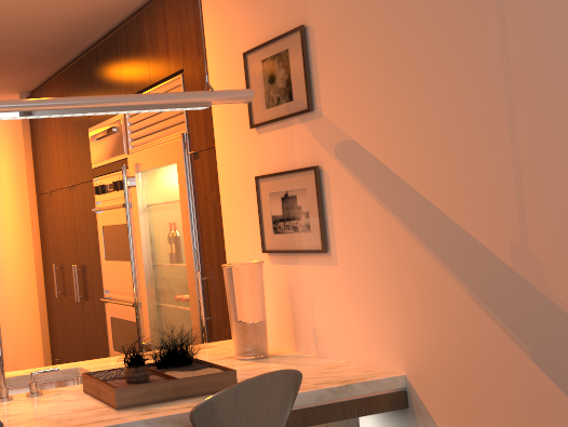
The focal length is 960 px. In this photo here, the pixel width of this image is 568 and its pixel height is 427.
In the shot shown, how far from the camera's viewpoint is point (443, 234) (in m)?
2.73

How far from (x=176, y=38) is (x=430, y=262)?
218 cm

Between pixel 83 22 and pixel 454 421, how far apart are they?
3373 mm

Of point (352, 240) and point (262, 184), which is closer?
point (352, 240)

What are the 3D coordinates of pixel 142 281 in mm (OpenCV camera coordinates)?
(-782, 376, 5241)

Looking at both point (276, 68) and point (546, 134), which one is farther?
point (276, 68)

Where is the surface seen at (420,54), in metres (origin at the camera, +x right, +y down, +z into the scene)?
(0.38, -0.45, 2.75)

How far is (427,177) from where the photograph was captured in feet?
9.10

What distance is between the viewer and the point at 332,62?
10.4 ft

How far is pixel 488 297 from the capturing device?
258 centimetres

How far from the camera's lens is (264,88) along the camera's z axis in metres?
3.61

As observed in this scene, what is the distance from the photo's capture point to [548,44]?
7.55 feet

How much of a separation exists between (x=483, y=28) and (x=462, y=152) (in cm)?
33

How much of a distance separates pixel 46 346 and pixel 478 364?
5.60 m

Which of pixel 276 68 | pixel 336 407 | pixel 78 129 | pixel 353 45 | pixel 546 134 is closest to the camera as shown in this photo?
pixel 546 134

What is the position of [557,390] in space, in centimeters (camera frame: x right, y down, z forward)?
(65, 42, 238)

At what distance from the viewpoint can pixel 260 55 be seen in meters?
3.61

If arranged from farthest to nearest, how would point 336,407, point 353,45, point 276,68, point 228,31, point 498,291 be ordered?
point 228,31, point 276,68, point 353,45, point 336,407, point 498,291

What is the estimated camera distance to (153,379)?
2.88 metres

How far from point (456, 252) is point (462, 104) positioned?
15.9 inches

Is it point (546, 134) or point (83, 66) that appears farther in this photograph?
point (83, 66)

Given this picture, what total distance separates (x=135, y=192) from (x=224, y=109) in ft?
4.50

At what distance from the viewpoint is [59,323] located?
724cm
